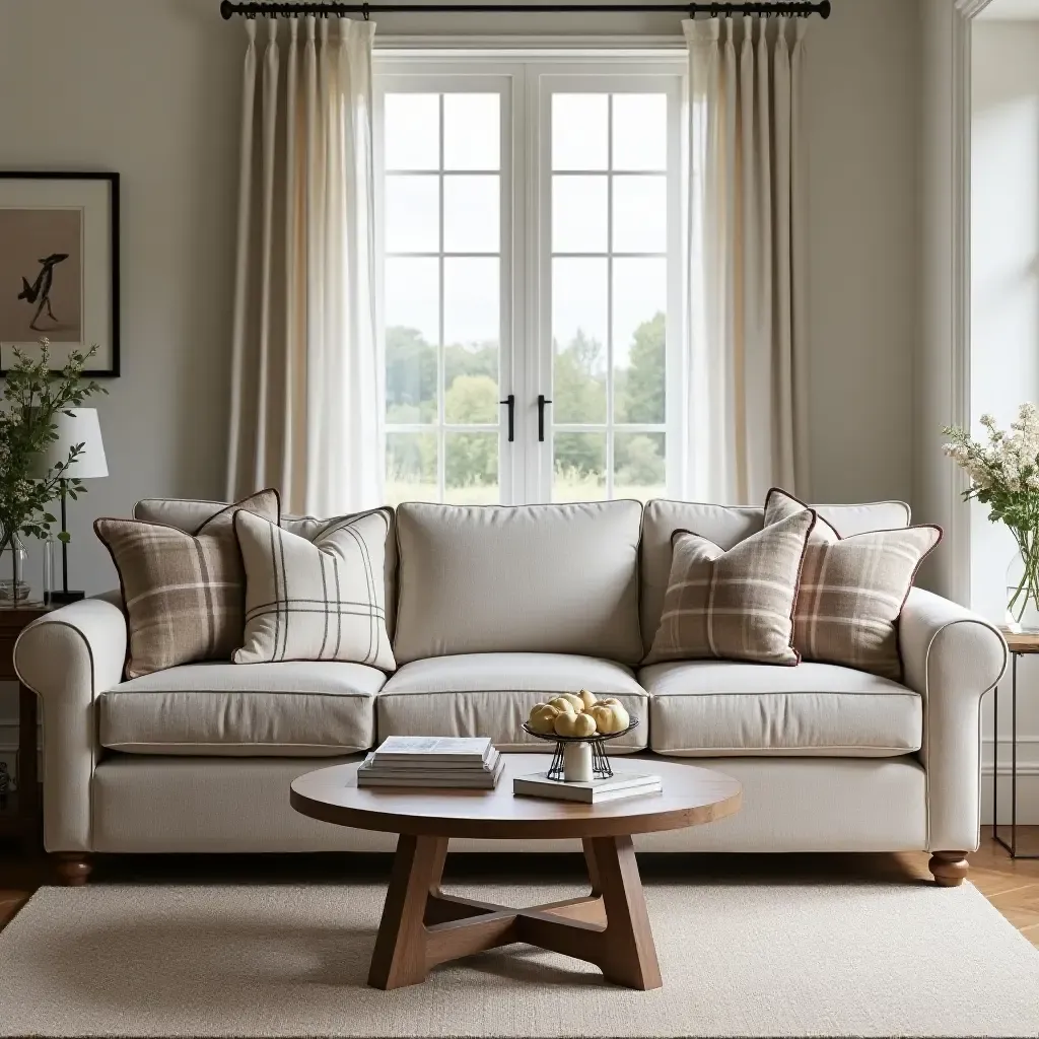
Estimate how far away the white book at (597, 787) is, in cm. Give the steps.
Opposite edges: (513, 788), (661, 788)
True size ~ 29.2 cm
Apparent size = 661 - 513 = 148 px
Focal length ~ 1270 px
Depth = focal length * true size / apparent size = 1270 * 29.2 / 148 = 250.6 cm
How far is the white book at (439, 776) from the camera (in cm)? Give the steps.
Opposite edges: (356, 781), (501, 776)
True size ~ 29.2 cm
Apparent size = sqrt((501 - 356)**2 + (781 - 776)**2) = 145 px
Depth = focal length * true size / apparent size = 1270 * 29.2 / 145 = 255.8 cm
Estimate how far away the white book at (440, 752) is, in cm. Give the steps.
Opposite edges: (371, 752), (497, 752)
True size ~ 25.9 cm
Apparent size = 497 - 371 = 126 px
Depth = focal length * true size / apparent size = 1270 * 25.9 / 126 = 261.1 cm
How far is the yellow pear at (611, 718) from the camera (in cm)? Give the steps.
Opposite edges: (589, 713), (628, 713)
True size ~ 7.8 cm
Apparent size = 628 - 589 = 39 px
Depth = focal length * true size / apparent size = 1270 * 7.8 / 39 = 254.0 cm
